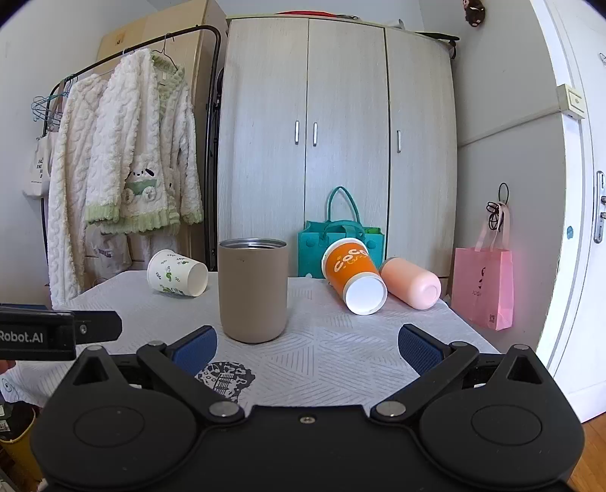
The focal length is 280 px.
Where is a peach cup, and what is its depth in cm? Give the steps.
Pixel: (411, 284)
Edge pixels: (401, 300), (418, 266)
Size in pixels = sqrt((418 - 401)^2 + (300 - 266)^2) = 38 px
True size: about 5.7 cm
Distance from the camera = focal length * true size / size in pixels = 280 * 5.7 / 38 = 42.0 cm
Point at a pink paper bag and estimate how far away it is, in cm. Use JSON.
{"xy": [483, 288], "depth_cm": 83.8}
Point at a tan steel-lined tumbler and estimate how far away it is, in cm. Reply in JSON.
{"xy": [253, 290], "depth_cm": 26.8}
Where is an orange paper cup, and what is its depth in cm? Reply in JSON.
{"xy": [354, 276], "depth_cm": 36.8}
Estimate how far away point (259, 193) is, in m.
1.07
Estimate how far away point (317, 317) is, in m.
0.35
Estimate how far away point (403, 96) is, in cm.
101.5
